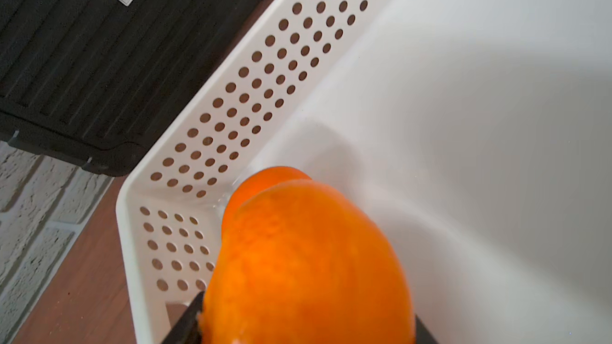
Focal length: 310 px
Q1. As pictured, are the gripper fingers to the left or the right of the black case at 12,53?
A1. right

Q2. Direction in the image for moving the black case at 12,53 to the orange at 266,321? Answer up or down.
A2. down

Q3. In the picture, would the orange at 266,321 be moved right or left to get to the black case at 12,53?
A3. left

